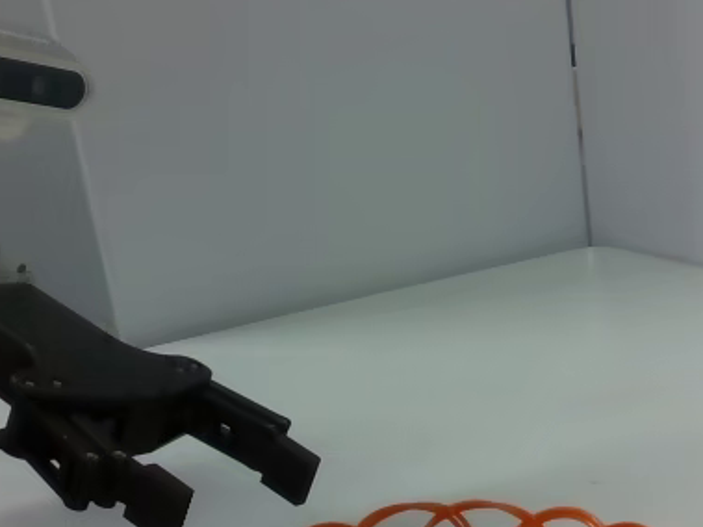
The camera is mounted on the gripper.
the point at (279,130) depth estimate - 33 inches
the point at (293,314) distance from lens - 33 inches
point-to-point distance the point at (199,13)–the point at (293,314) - 9 inches
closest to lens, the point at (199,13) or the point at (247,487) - The point at (247,487)
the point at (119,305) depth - 32 inches
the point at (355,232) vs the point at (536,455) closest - The point at (536,455)
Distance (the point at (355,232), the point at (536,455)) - 15 inches
